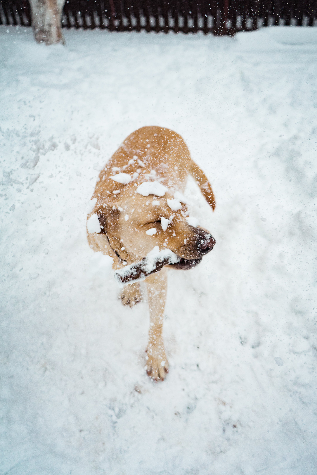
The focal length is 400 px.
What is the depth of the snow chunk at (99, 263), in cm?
101.0
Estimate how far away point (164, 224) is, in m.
0.89
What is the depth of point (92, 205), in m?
1.02
